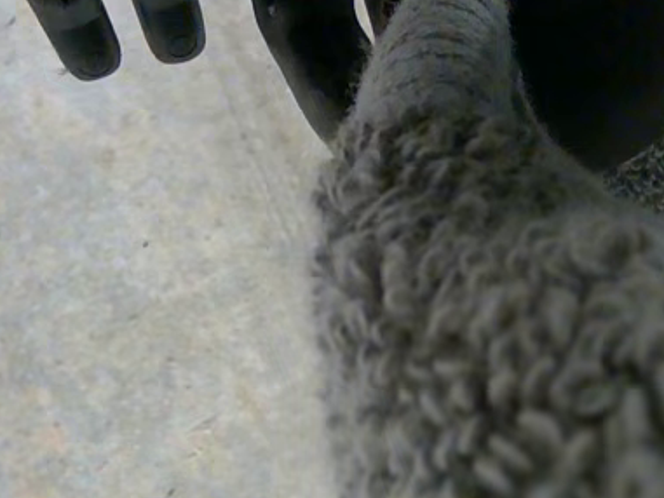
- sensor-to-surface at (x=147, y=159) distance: 647mm.
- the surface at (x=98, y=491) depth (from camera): 620mm.
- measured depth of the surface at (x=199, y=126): 661mm.
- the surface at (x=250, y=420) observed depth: 659mm.
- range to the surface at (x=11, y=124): 617mm.
